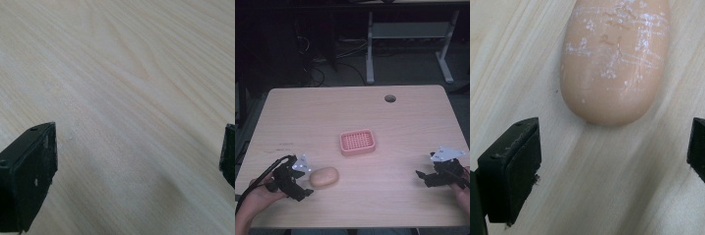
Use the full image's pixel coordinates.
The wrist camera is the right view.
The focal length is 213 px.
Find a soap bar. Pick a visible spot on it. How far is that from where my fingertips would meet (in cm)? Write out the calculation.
Where the fingertips would meet: at (614, 131), depth: about 11.4 cm
Soap bar: at (614, 59), depth: about 10.8 cm
Ahead = object depth - fingertip depth = 10.8 - 11.4 = -0.6 cm
Right of the fingertips: about 0.0 cm
Down from the fingertips: about -3.7 cm
Straight-line distance = sqrt(ahead^2 + right^2 + down^2) = sqrt((-0.6)^2 + 0.0^2 + (-3.7)^2) = 3.7 cm
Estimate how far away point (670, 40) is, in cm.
13.6
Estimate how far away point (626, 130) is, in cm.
13.2
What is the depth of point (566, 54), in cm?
11.6
